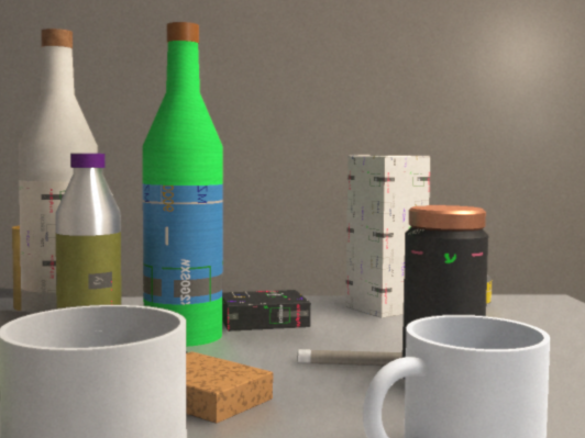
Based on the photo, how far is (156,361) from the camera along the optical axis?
0.337 meters

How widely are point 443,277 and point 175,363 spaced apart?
0.239m

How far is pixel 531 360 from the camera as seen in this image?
370 mm

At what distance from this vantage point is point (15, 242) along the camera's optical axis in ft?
2.595

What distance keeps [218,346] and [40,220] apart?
0.710ft

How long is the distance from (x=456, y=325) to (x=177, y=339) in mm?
184

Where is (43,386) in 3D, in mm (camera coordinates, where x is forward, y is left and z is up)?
(321, 112, -76)

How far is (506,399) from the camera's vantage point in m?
0.367

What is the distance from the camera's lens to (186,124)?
2.120 ft

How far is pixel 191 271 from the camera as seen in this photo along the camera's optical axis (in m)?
0.652

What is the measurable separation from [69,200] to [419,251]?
1.023ft

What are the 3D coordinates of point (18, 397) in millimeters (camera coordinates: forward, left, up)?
(328, 126, -82)

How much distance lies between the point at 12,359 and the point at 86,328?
77 millimetres

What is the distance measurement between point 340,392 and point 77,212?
27.7 centimetres

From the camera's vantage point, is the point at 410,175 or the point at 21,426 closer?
the point at 21,426

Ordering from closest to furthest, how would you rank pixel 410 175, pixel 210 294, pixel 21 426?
1. pixel 21 426
2. pixel 210 294
3. pixel 410 175

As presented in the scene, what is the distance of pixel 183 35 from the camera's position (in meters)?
0.652

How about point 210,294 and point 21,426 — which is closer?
point 21,426

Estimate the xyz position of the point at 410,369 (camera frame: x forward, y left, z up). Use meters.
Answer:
(0.377, -0.063, -0.081)

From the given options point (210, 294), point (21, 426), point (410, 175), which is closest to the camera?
point (21, 426)

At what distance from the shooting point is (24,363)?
324 mm

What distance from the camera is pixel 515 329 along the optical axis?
1.398 ft
